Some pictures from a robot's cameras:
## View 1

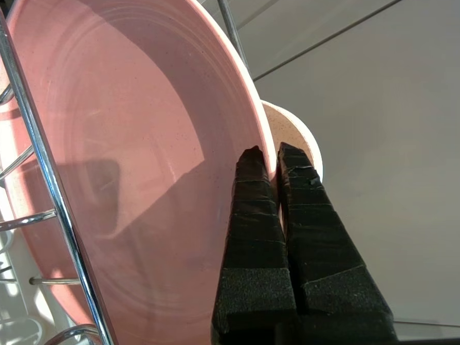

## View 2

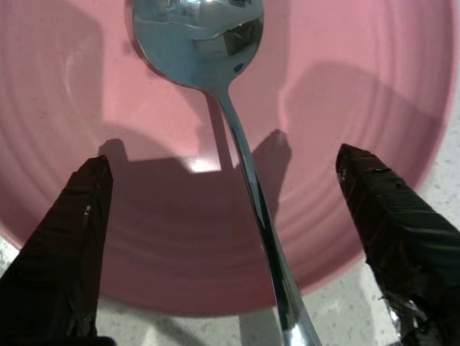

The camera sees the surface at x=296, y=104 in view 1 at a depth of thirty-eight centimetres.
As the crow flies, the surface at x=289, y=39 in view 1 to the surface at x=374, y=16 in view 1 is nine centimetres.
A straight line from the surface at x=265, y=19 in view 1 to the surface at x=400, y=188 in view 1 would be twenty-four centimetres long.
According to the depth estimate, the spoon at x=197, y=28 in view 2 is fifteen centimetres from the camera.
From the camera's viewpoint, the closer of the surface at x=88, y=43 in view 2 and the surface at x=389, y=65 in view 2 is the surface at x=88, y=43 in view 2.
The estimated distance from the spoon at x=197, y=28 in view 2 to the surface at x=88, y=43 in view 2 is five centimetres.
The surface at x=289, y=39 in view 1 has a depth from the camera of thirty-seven centimetres.
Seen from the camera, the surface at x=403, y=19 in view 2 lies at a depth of eighteen centimetres.
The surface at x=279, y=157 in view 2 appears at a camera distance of seventeen centimetres.
